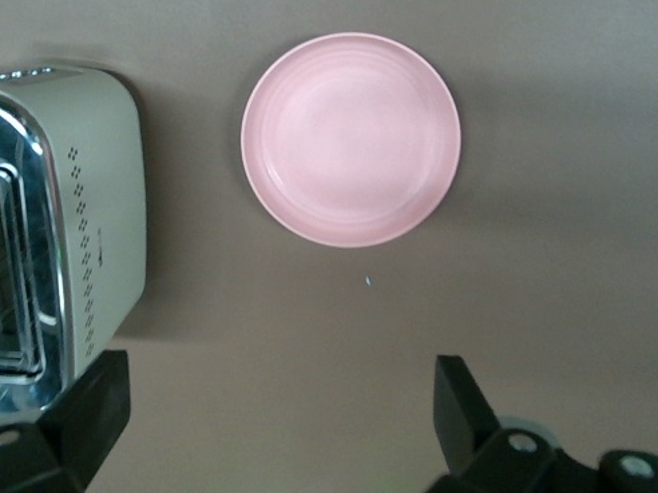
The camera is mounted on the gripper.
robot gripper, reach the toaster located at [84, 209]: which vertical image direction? up
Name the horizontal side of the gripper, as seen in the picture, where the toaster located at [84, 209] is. left
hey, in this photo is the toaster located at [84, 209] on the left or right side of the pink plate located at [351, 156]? left
